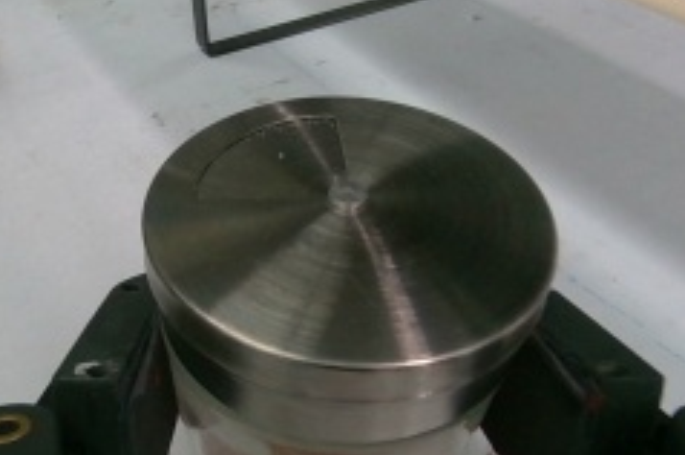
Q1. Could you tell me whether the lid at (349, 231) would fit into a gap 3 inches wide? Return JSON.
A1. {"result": true}

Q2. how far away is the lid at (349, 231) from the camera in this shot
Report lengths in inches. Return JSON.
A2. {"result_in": 2.4}

